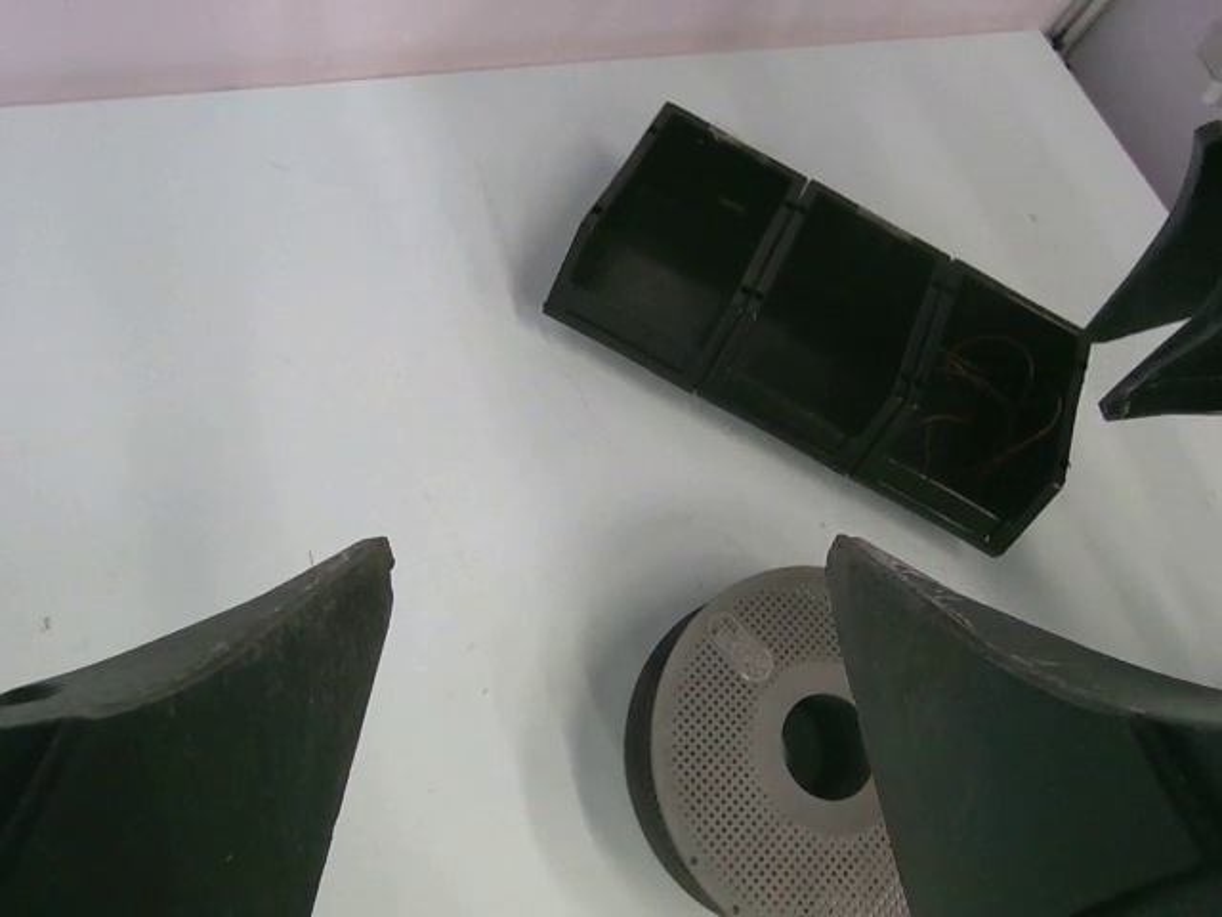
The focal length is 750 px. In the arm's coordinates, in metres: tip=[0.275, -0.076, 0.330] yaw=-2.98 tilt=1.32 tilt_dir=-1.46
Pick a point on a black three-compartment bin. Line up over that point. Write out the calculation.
Black three-compartment bin: at (919, 363)
Where the gripper would land: (510, 718)
Offset right in the image ≈ 0.257 m
Offset up in the image ≈ 0.223 m
Image right, in the arm's axes = (cos(yaw), sin(yaw)) = (cos(-2.98), sin(-2.98)) = (-0.987, -0.161)
Image up, in the arm's axes = (-sin(yaw), cos(yaw)) = (0.161, -0.987)
Move = offset right * image right + offset up * image up = 0.257 * (-0.987, -0.161) + 0.223 * (0.161, -0.987) = (-0.218, -0.261) m
Goal = tip + move = (0.275, -0.076) + (-0.218, -0.261) = (0.057, -0.337) m
Distance to move = sqrt((-0.218)^2 + (-0.261)^2) = 0.340 m
Lined up before the move (within 0.02 m)? 0.340 >= 0.02, so no
